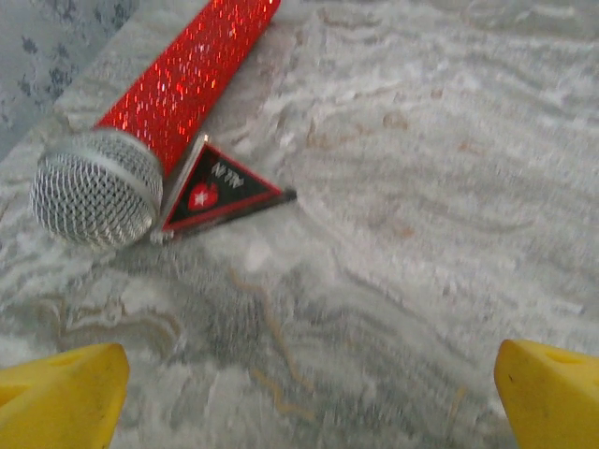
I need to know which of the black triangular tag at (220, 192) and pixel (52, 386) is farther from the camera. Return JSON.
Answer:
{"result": "black triangular tag at (220, 192)"}
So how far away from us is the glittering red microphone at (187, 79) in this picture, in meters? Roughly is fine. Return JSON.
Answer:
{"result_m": 0.19}
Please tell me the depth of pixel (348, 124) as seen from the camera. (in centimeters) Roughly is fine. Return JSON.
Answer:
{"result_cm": 21}
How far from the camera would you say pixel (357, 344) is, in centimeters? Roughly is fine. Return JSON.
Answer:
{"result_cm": 14}
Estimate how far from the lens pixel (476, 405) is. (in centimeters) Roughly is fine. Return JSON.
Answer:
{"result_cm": 12}
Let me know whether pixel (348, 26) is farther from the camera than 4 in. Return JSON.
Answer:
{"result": true}
